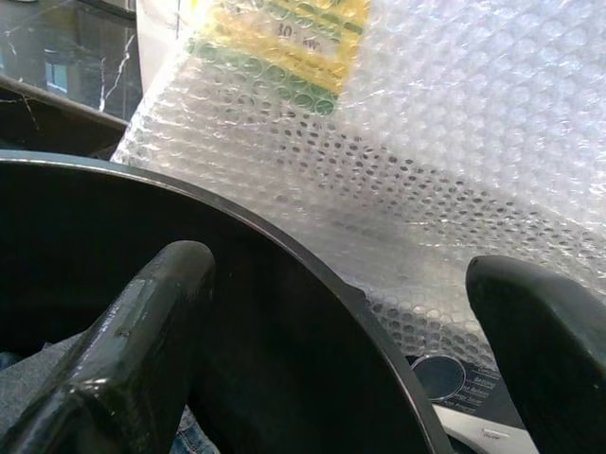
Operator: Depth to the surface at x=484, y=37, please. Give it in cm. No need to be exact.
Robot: 15cm
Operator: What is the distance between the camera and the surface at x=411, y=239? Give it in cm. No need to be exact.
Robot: 22cm
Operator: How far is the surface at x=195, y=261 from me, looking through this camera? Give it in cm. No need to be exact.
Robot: 9cm
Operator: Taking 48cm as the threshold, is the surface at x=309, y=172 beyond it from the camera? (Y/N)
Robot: N
